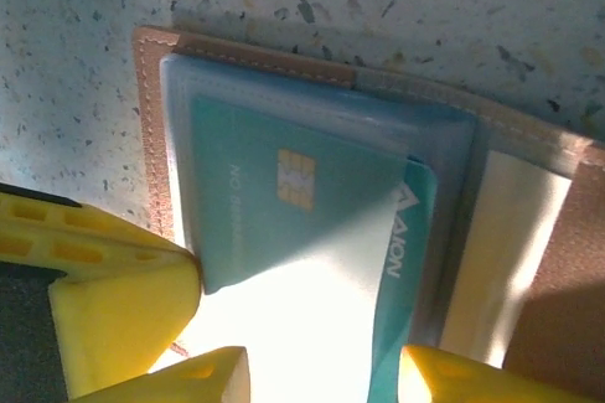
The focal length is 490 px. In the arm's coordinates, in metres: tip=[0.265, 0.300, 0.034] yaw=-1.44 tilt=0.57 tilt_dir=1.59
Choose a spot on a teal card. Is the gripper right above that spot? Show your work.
Teal card: pixel (396, 298)
Spot straight below the gripper: (342, 349)
Gap right in the picture ≈ 0.011 m
Gap up in the picture ≈ 0.017 m
Picture right, in the arm's axes = (cos(yaw), sin(yaw)) = (cos(-1.44), sin(-1.44)) = (0.130, -0.991)
Picture up, in the arm's axes = (-sin(yaw), cos(yaw)) = (0.991, 0.130)
Move = gap right * picture right + gap up * picture up = 0.011 * (0.130, -0.991) + 0.017 * (0.991, 0.130) = (0.018, -0.009) m
New position = tip + move = (0.265, 0.300) + (0.018, -0.009) = (0.283, 0.291) m
Length of the move = sqrt(0.018^2 + (-0.009)^2) = 0.02012 m
Lined up (within 0.02 m)? 0.02012 >= 0.02, so no
